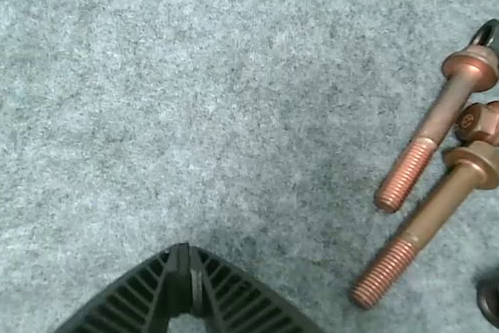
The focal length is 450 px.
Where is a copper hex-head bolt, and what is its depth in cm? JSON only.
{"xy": [477, 164], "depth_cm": 16.3}
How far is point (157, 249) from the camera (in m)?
0.155
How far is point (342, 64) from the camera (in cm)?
18.3
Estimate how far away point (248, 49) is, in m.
0.180
